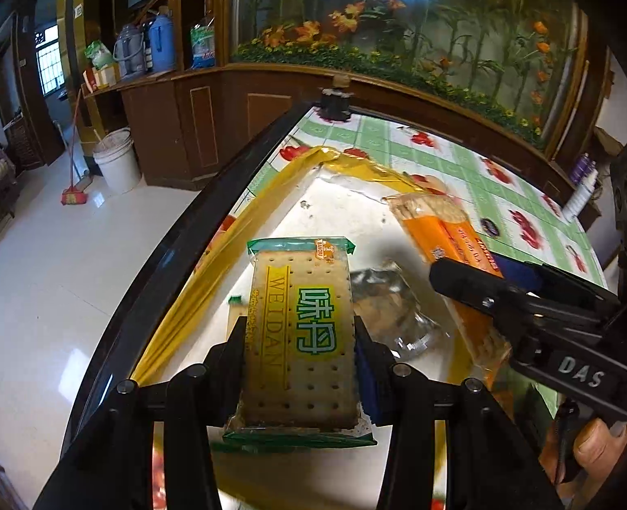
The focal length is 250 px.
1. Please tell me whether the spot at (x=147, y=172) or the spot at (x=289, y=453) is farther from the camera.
spot at (x=147, y=172)
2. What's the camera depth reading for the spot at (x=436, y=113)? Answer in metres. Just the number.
0.924
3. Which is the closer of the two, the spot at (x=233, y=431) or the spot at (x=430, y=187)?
spot at (x=233, y=431)
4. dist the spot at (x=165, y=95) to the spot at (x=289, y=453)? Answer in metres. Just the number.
1.393
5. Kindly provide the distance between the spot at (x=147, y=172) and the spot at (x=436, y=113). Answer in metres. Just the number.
1.680
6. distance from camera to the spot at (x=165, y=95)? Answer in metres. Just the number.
0.893
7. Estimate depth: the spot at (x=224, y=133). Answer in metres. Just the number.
1.214
